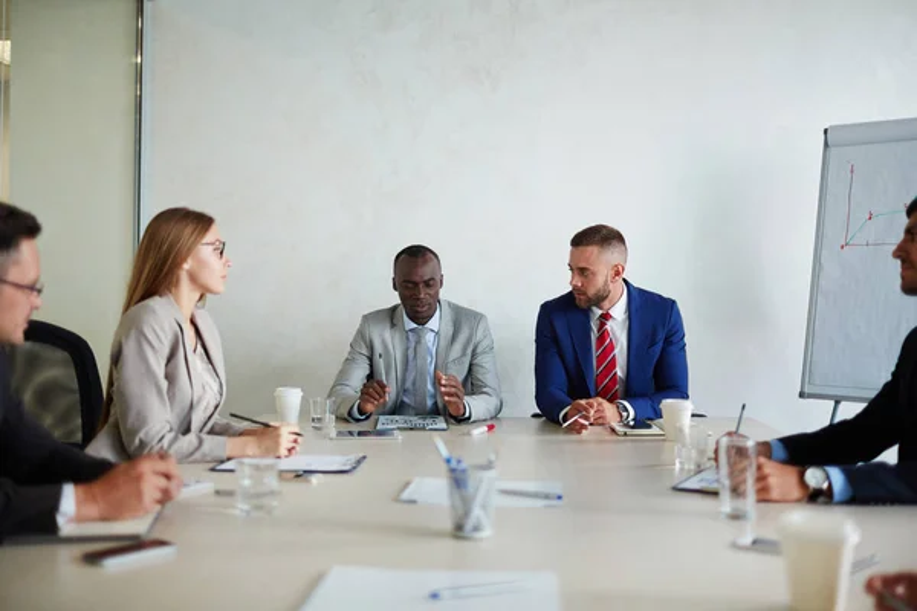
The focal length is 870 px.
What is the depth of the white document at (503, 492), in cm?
189.8
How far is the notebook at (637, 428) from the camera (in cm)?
280.1
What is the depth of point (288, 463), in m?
2.186
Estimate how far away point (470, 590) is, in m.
1.278
